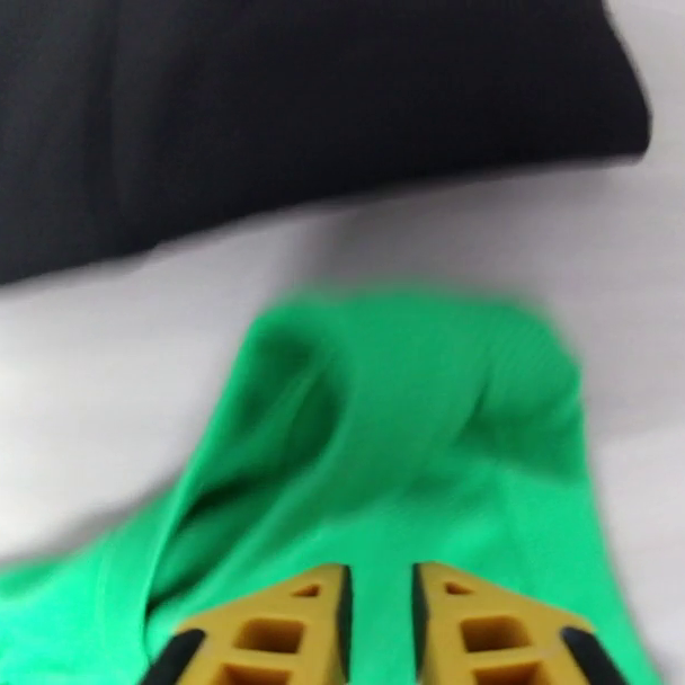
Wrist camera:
The hand-frame displacement from the fingertips to the black cloth at (113, 126) is 2.3 inches left, 3.5 inches up and 1.3 inches forward.
To face the green cloth at (391, 429) head-on, the hand should translate 0.1 inches left and 0.8 inches up.
Counting only the direction the gripper points, the green cloth at (391, 429) is ahead of the jaw tips by 1.2 inches.
